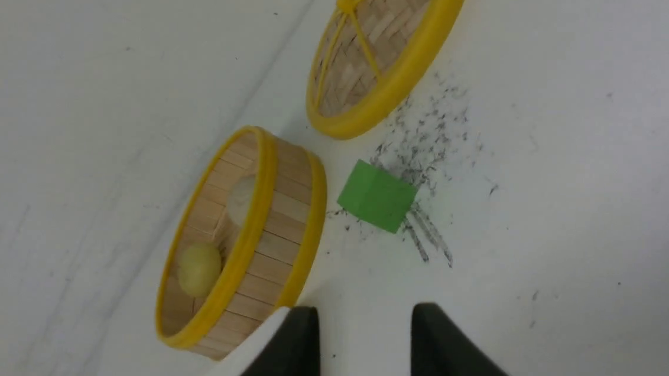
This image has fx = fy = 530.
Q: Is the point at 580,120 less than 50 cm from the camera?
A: yes
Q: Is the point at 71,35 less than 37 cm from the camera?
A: no
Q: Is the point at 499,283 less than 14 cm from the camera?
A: no
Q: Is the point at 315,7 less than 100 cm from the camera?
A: yes
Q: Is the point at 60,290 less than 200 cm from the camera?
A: yes
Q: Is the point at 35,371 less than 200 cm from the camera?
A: yes
